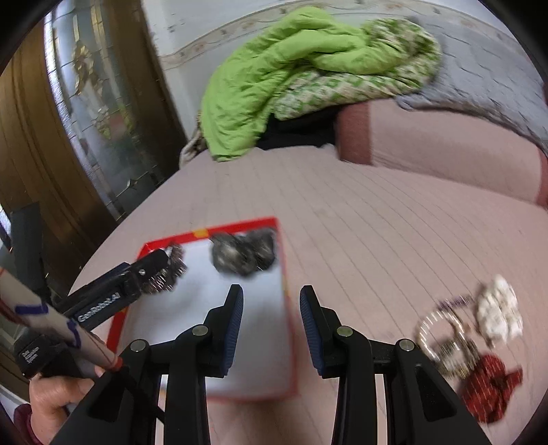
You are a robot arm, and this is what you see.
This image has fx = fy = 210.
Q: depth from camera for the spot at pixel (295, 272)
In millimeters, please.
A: about 292 millimeters
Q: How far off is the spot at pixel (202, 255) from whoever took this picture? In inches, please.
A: about 13.3 inches
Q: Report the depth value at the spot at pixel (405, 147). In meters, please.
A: about 0.426 meters
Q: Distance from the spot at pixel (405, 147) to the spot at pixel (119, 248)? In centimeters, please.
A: about 76.6 centimeters
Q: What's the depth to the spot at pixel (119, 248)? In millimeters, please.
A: about 427 millimeters
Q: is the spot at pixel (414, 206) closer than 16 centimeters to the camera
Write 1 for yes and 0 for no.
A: 0
